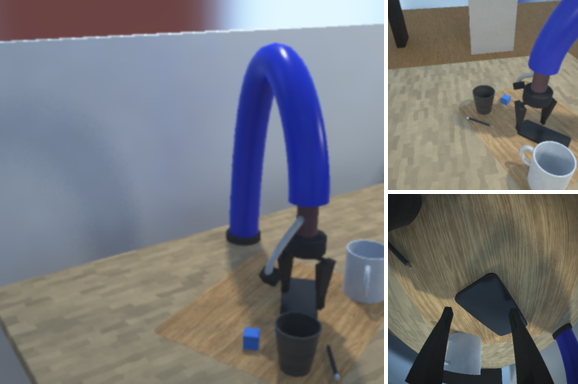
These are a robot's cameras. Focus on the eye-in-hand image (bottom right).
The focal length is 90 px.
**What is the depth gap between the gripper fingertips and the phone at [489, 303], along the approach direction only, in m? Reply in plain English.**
The forward offset of the phone at [489, 303] from the gripper's fingertips along the gripper's axis is 0.016 meters.

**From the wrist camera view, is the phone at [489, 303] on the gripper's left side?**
No

